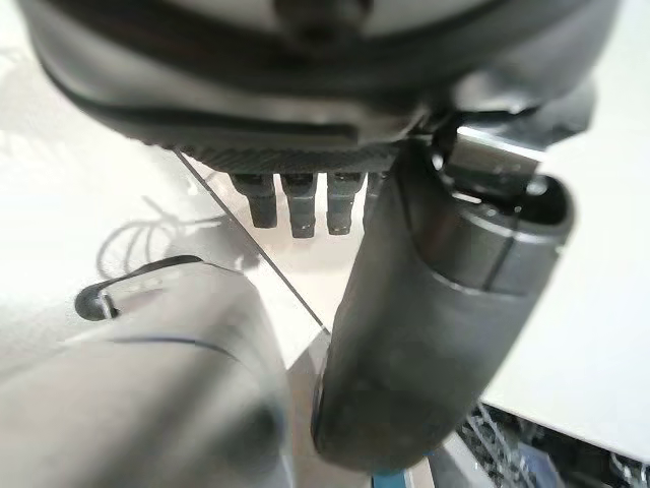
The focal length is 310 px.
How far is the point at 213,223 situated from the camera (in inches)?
24.88

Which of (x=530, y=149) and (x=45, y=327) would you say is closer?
(x=530, y=149)

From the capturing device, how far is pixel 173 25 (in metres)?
0.043

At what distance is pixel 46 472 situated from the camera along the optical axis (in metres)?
0.115

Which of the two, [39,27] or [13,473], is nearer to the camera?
[39,27]

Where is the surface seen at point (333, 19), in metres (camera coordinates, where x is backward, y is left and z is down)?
(-0.043, 0.001, -0.033)

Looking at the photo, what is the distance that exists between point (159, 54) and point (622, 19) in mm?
147

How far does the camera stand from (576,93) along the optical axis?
0.053 metres

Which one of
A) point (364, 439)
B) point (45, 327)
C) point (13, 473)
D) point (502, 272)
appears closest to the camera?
point (502, 272)

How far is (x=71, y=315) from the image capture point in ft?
1.702

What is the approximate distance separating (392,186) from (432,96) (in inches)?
0.63

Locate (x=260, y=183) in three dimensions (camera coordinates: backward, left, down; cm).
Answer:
(-10.7, 2.7, -2.6)

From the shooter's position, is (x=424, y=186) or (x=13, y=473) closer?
(x=424, y=186)

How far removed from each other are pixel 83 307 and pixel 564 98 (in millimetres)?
583

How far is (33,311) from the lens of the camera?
0.493 m

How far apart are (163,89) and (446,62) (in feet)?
0.153

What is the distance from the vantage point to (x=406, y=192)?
0.161 feet

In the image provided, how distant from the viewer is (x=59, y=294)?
20.05 inches

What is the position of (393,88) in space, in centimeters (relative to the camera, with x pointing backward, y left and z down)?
(-5.2, -0.9, -2.8)

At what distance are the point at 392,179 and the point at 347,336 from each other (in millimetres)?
34

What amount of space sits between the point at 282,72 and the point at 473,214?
1.45 inches

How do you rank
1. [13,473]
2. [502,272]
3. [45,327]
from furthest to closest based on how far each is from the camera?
1. [45,327]
2. [13,473]
3. [502,272]

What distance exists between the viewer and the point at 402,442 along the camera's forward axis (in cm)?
6.8
